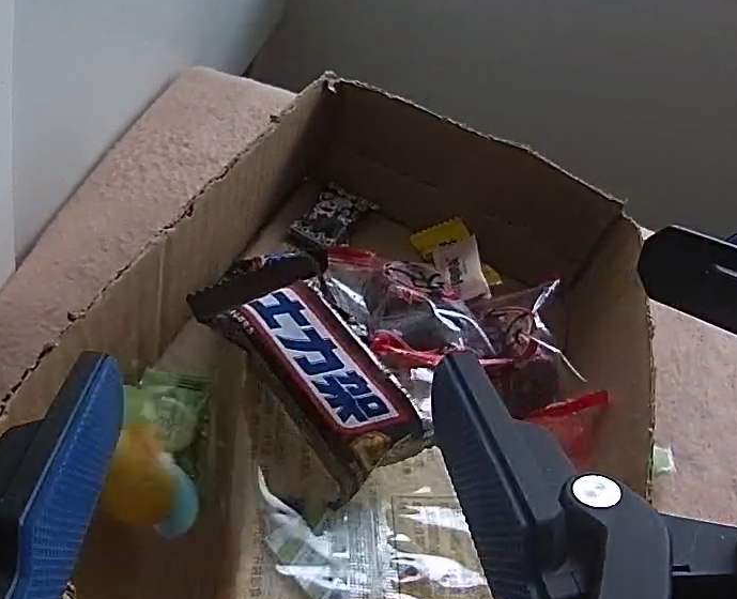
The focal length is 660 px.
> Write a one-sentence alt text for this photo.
Gripper jaws reach over an open cardboard box of wrapped snacks and sweets.
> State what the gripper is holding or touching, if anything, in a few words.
Nothing clearly held
> For the point at <370, 155> and the point at <398, 295>, whose distance to the camera is larger?
The point at <370, 155> is deeper.
> From where this photo was taken, how far away is the open cardboard box near <632, 338>?
Its depth is about 24.9 centimetres.
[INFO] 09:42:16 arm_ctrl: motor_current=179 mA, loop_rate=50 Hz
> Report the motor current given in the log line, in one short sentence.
The motor current is 179 mA.
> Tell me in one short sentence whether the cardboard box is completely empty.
No, there are several wrapped items in it.
